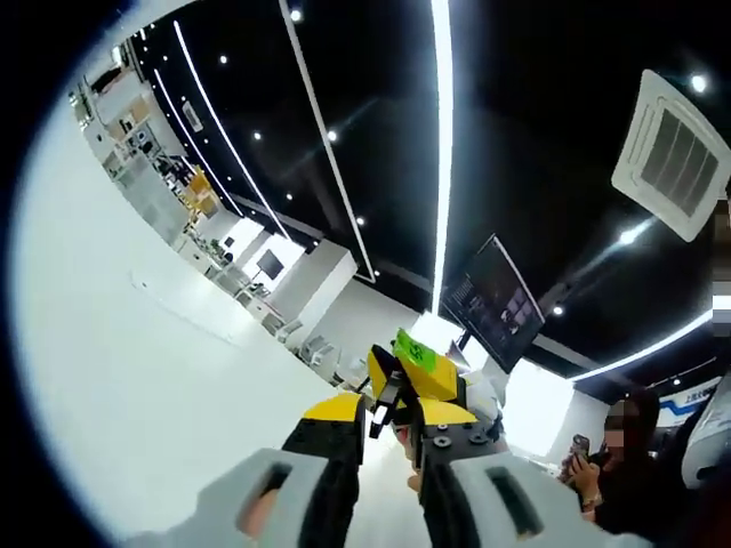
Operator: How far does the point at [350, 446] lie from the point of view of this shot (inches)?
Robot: 3.1 in.
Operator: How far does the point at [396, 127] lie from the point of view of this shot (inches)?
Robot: 88.4 in.
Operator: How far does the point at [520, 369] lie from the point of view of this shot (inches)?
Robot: 165.4 in.
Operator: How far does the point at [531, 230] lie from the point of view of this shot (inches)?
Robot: 91.2 in.
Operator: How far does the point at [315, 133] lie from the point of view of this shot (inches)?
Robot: 110.6 in.
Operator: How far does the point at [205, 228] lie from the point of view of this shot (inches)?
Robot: 235.1 in.
